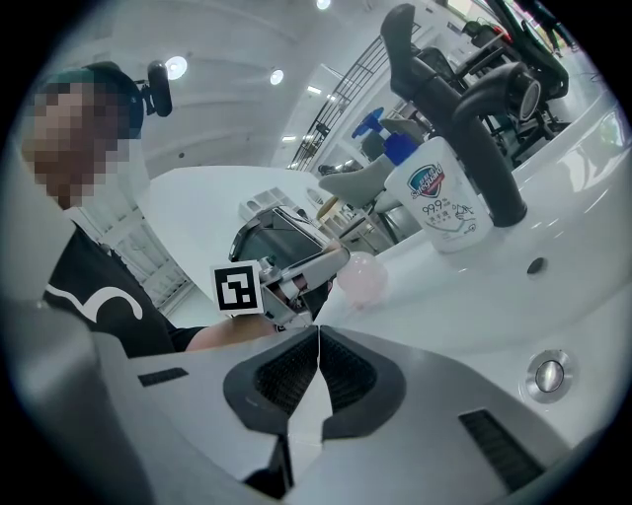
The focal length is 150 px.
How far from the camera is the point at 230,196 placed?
2.48 m

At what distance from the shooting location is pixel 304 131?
201.96 inches

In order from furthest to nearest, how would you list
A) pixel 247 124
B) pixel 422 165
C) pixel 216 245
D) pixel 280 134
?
pixel 280 134, pixel 247 124, pixel 216 245, pixel 422 165

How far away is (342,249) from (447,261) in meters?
0.14

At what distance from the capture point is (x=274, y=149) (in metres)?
5.58

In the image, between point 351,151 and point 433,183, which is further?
point 351,151

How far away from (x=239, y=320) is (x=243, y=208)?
2619mm

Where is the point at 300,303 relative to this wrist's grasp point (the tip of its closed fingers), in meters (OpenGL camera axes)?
(-0.023, -0.031, -0.137)

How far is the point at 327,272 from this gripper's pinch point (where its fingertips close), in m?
0.10

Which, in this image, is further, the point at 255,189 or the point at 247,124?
the point at 247,124

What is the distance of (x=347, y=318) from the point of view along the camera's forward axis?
0.23 metres

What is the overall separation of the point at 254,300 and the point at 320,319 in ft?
0.63

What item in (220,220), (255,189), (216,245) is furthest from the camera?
(255,189)

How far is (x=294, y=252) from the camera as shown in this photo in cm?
115.0

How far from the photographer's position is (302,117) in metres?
4.58

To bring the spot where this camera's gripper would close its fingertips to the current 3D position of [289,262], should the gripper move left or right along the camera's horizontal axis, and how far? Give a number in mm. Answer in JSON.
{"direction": "left", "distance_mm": 209}

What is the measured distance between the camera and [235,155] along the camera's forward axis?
4.88m

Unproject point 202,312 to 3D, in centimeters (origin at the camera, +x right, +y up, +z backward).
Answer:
(-300.0, -153.1, -315.9)

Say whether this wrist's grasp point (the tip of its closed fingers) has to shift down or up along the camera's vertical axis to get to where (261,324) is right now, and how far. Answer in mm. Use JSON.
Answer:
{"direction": "down", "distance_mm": 37}

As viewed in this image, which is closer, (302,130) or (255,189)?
(255,189)

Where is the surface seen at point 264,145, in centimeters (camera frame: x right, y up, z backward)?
(-227.9, 455.4, -526.3)

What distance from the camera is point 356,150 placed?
4548 millimetres

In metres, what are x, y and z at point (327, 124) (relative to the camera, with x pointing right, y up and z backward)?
(0.339, 4.865, -4.585)

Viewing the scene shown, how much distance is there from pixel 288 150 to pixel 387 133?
7.38 metres

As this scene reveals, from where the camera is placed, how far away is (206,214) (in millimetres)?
2033

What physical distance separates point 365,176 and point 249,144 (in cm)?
673.5

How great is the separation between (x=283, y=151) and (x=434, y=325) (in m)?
7.52
